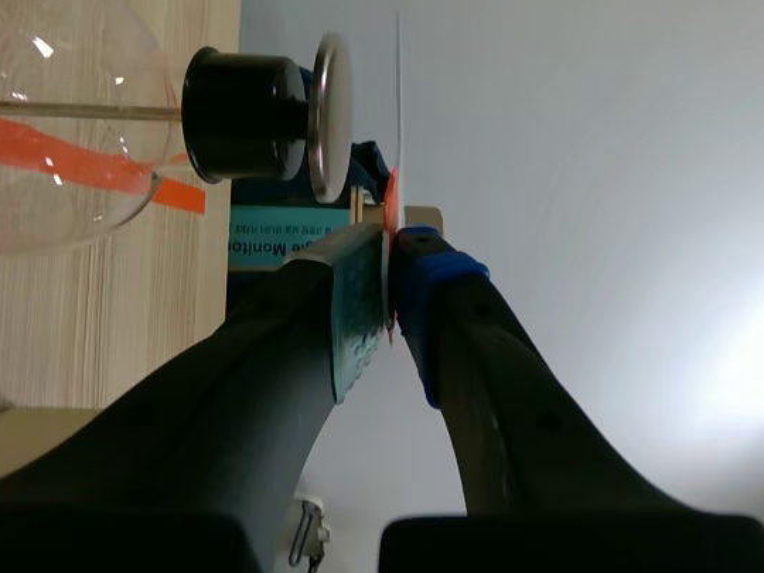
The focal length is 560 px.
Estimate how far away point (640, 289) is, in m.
1.338
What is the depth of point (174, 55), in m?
0.393
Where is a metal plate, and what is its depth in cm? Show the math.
Location: (330, 112)
Opposite edges: (329, 33), (329, 201)
Apparent size = 201 - 33 = 168 px
Actual size ≈ 4.7 cm
Distance from the camera = focal length × actual size / apparent size = 560 × 4.7 / 168 = 15.7 cm
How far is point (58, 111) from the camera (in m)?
0.146
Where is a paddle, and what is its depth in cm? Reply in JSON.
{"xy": [399, 91], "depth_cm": 99.9}
